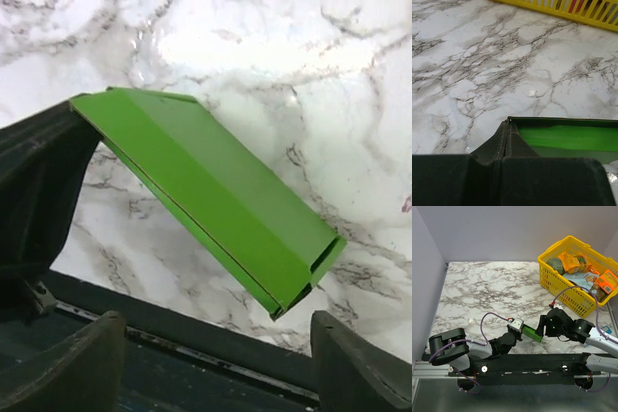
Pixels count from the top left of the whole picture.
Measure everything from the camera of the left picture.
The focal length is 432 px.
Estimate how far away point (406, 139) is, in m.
0.224
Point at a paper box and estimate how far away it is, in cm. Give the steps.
Location: (220, 197)
Endpoints: (126, 89), (315, 285)
Size in pixels = √((315 − 126)² + (285 − 89)²) = 272 px
True size ≈ 12.4 cm
Distance = focal length × true size ÷ size in pixels = 432 × 12.4 ÷ 272 = 19.7 cm
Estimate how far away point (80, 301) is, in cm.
35.2
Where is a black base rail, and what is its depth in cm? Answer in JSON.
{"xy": [209, 367], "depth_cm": 31.8}
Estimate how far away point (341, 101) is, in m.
0.231
